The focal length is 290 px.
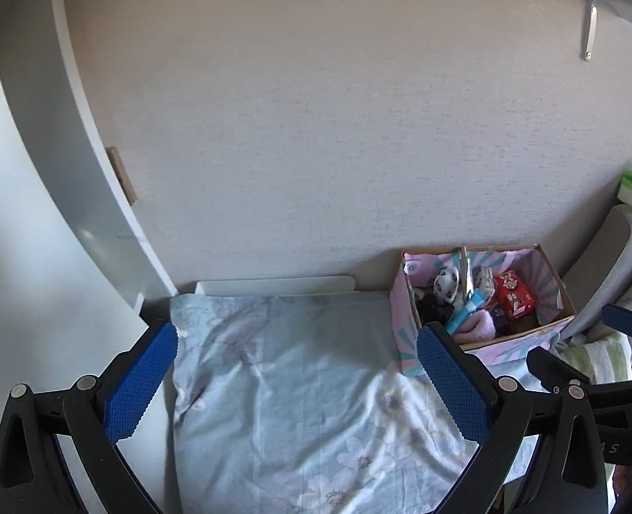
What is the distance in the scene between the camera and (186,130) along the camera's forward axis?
0.264 m

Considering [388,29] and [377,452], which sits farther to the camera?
[377,452]

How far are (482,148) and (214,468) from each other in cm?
54.0

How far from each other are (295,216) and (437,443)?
386 millimetres

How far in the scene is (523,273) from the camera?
17.52 inches

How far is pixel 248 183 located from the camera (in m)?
0.314

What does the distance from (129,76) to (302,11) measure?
0.622 feet

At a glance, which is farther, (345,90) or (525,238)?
(525,238)

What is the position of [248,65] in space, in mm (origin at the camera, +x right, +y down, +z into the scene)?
(-61, -181, 221)

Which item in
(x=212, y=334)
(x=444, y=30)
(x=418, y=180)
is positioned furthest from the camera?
(x=212, y=334)

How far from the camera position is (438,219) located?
356 millimetres

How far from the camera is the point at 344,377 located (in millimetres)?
410

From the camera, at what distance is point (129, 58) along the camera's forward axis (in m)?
0.195

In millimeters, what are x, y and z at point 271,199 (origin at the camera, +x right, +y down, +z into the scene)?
(-52, -68, 329)

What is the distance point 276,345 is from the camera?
44.5 centimetres

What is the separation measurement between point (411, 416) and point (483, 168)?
356mm

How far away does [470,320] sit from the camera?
15.53 inches

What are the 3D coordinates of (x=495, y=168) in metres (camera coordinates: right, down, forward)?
(0.227, -0.109, 0.296)

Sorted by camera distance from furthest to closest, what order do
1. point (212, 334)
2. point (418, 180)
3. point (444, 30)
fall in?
point (212, 334), point (418, 180), point (444, 30)

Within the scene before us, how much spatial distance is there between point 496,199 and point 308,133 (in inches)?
10.51

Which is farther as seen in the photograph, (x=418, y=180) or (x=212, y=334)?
(x=212, y=334)

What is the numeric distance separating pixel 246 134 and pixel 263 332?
316mm

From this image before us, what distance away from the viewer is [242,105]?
0.821ft
